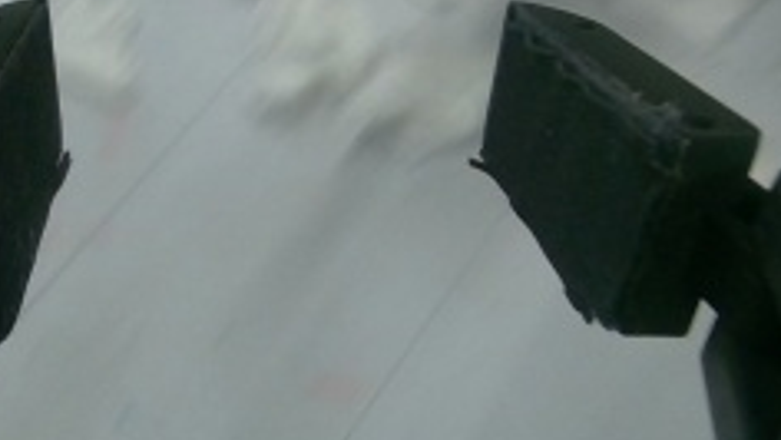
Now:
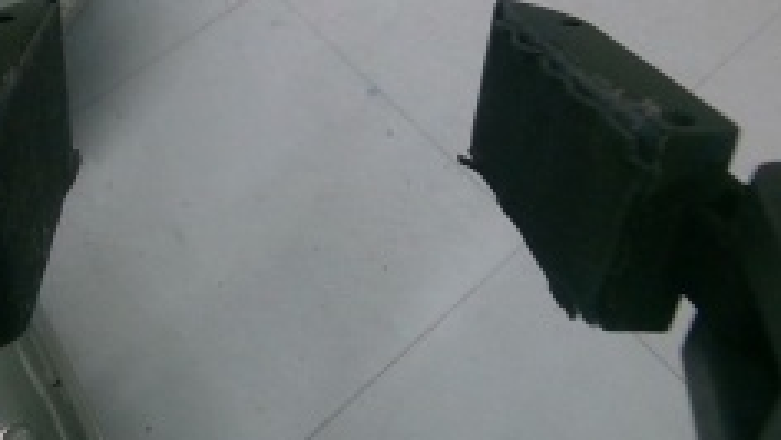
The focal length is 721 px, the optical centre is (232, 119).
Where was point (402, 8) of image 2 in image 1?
[145, 314]
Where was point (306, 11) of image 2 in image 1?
[60, 336]
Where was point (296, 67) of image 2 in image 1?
[55, 402]
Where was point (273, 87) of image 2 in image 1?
[36, 429]
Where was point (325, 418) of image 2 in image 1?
out of view
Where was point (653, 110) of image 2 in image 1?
on the gripper
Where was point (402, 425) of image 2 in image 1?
out of view
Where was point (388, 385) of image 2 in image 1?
out of view
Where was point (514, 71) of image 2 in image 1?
on the gripper
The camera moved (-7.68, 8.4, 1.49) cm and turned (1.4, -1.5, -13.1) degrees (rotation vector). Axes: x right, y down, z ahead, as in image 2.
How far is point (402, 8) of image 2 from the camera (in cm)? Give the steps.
Same point in image 1: (145, 314)
Lens distortion: small
Corrected for the turn = (145, 314) rotated by (-1.4, 1.5, 13.1) degrees = (119, 309)
Parallax in y = 309 - 8 = 301 px
Pixels from centre = 309 - 119 = 190 px
Depth = (focal length × move down - pixels from centre × move ahead) / parallax = (721 × 8.4 - 190 × 1.49) / 301 = (6056.4 - 283.1) / 301 = 5773.3 / 301 = 19.2 cm
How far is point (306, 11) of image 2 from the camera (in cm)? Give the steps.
Same point in image 1: (60, 336)
Lens distortion: small
Corrected for the turn = (60, 336) rotated by (-1.4, 1.5, 13.1) degrees = (32, 311)
Parallax in y = 311 - 11 = 300 px
Pixels from centre = 311 - 119 = 192 px
Depth = (focal length × move down - pixels from centre × move ahead) / parallax = (721 × 8.4 - 192 × 1.49) / 300 = (6056.4 - 286.08) / 300 = 5770.32 / 300 = 19.2 cm
